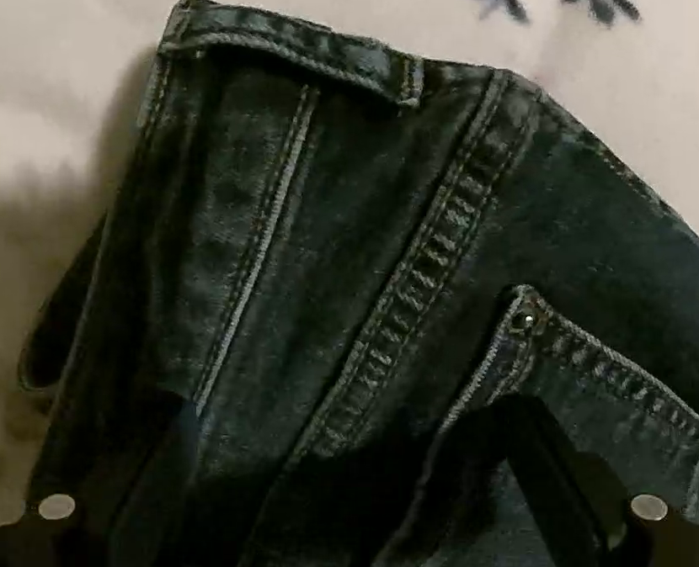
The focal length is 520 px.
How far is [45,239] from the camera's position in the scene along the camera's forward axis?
0.166 m

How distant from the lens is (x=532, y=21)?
18.0cm

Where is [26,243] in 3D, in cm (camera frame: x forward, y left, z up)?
(16.5, 12.0, 1.4)

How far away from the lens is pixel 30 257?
0.542 feet

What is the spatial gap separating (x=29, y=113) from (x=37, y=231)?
4.6cm

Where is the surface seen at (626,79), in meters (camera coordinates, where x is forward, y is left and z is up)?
(0.184, -0.119, 0.086)

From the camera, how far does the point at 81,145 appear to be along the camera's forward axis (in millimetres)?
165

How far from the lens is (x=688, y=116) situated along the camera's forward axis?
0.188 m

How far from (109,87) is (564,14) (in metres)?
0.184

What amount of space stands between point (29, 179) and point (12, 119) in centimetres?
2.6

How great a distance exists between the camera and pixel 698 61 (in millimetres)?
189

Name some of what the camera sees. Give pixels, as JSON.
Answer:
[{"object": "dark blue denim pants", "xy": [386, 324]}]

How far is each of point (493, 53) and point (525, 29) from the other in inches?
0.80

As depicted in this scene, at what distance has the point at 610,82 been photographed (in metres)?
0.183

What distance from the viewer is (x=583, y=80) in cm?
18.2
